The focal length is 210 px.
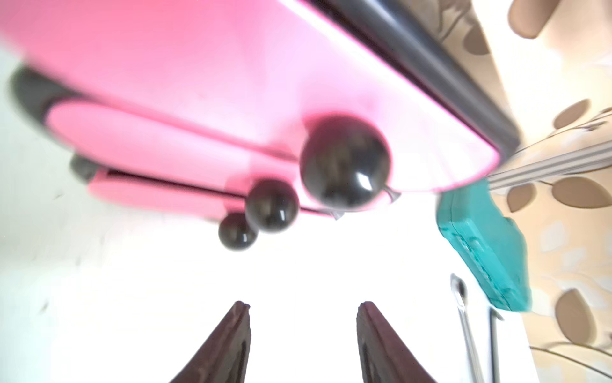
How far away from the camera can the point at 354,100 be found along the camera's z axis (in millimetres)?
66

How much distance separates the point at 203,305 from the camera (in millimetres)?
167

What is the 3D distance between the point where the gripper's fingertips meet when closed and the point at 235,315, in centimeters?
3.1

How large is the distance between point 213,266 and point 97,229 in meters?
0.08

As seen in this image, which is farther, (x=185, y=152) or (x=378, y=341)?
(x=185, y=152)

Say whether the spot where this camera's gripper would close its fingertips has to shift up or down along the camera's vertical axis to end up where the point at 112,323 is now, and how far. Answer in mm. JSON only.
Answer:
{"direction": "down", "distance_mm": 30}

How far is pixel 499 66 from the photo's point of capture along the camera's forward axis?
0.32m

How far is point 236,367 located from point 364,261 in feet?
0.72

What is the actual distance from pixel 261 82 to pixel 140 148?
65 millimetres

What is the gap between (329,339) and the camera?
0.715ft

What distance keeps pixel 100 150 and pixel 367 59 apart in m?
0.11

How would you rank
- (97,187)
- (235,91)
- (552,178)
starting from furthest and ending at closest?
1. (552,178)
2. (97,187)
3. (235,91)

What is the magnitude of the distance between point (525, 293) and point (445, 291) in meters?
0.19

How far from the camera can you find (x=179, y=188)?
0.13 m

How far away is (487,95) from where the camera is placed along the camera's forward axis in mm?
76

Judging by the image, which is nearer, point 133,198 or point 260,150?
point 260,150

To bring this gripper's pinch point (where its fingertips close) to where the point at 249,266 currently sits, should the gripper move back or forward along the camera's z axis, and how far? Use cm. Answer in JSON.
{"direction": "forward", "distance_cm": 9.9}

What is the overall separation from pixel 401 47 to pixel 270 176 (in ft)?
0.26

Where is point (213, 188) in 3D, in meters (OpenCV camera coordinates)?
(-0.056, -0.001, 0.130)

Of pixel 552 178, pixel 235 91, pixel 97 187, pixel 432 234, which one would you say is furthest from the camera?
pixel 552 178

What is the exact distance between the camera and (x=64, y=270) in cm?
13.3

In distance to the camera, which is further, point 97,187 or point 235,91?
point 97,187

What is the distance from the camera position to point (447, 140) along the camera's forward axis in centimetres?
8.5

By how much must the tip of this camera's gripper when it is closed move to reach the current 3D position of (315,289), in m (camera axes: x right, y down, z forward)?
(0.010, 0.046, 0.129)

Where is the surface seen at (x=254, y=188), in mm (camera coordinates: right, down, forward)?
(-27, -1, 114)

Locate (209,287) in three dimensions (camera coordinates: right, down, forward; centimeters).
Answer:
(-7.7, 7.3, 17.3)

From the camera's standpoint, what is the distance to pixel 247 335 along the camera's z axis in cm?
9.2
